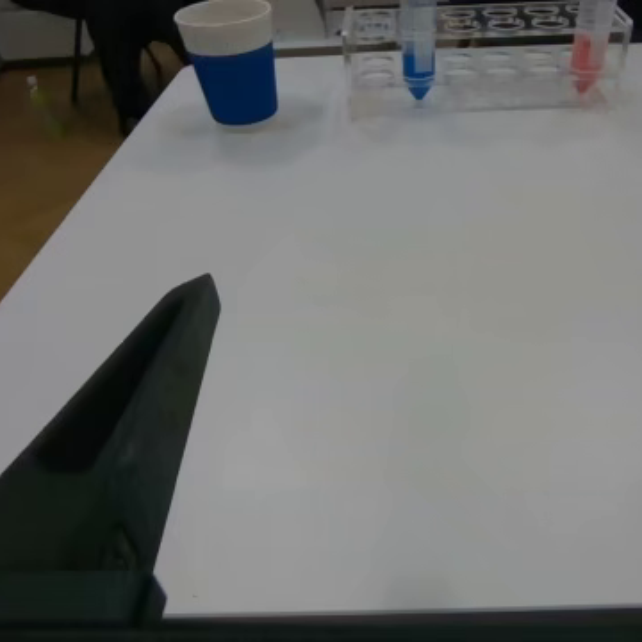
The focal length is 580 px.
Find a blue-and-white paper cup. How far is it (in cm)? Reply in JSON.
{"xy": [223, 25], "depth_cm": 43.4}
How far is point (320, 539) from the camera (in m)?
0.229
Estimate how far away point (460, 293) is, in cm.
33.5
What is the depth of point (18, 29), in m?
2.738
